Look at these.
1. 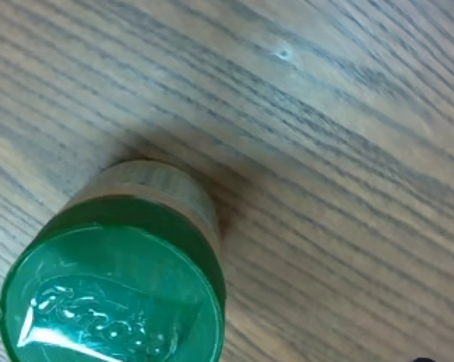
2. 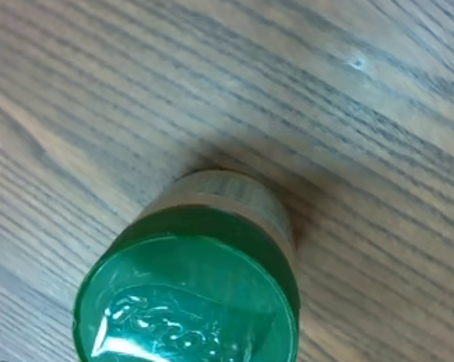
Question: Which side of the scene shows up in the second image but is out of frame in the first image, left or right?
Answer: Left.

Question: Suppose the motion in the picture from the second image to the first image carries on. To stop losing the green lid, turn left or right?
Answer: Left.

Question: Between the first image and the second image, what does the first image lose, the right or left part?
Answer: Left.

